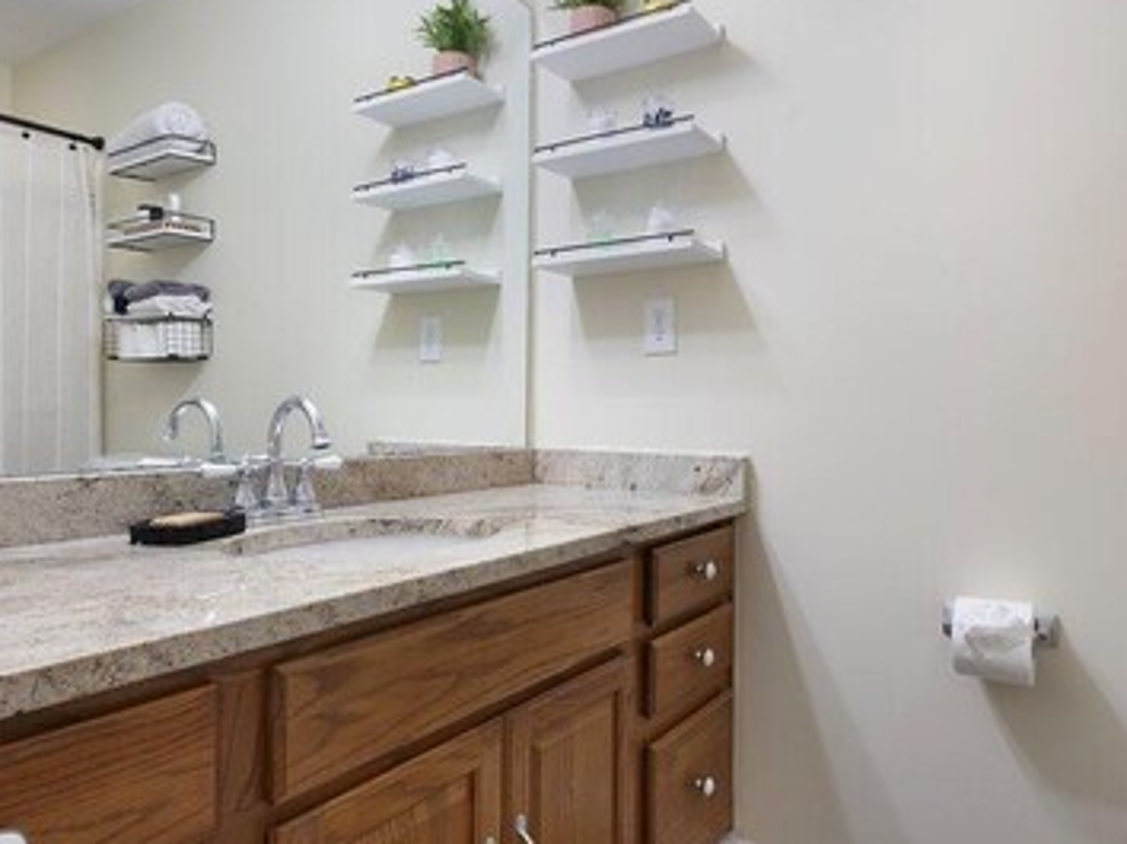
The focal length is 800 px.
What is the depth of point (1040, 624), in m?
1.419
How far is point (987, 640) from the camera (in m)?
1.393
